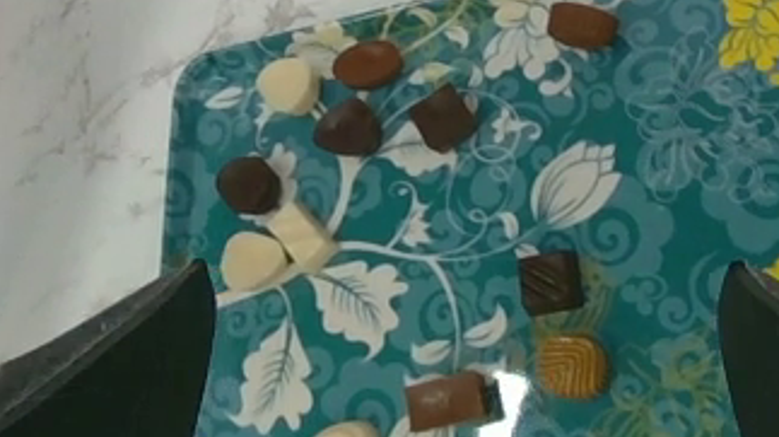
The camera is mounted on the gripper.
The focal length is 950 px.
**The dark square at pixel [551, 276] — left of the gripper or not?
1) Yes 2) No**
2) No

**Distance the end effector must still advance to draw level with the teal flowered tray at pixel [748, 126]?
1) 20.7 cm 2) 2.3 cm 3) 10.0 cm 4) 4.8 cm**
1) 20.7 cm

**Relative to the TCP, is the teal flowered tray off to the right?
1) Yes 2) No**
1) Yes

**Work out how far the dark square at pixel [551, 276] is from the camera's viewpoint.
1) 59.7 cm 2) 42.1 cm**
2) 42.1 cm

